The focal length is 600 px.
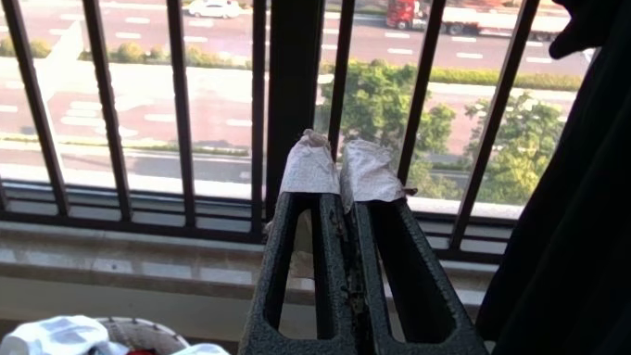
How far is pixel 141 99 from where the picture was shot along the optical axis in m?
1.01

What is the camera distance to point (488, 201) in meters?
1.14

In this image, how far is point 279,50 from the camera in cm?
92.9

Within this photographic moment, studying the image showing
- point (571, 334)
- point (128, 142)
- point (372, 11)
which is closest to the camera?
point (571, 334)

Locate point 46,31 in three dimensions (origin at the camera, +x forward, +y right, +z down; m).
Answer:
(0.925, -0.420, -0.229)

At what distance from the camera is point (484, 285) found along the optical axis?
1.14 meters

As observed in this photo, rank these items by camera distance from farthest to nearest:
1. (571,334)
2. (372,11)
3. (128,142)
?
(128,142) > (372,11) > (571,334)

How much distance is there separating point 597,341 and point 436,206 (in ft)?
1.99

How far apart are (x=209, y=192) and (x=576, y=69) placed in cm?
67.5

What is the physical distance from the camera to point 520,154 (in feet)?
3.48

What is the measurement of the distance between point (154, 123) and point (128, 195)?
15.2cm

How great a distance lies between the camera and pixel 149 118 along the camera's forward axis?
1.04 metres

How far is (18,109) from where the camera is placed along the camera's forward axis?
3.402ft

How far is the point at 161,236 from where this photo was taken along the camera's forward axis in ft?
3.78

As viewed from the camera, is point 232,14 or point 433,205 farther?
point 433,205

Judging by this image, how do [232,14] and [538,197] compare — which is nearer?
[538,197]

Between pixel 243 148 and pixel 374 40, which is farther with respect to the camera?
pixel 243 148

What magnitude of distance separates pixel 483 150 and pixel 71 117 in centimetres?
70.6

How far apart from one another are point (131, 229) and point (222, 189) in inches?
7.54

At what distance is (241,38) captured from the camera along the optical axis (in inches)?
36.92

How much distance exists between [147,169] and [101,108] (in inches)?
6.80

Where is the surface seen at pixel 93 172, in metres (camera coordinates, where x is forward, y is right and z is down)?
(1.136, -0.424, -0.009)

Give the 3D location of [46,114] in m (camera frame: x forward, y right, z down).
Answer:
(1.027, -0.465, -0.110)
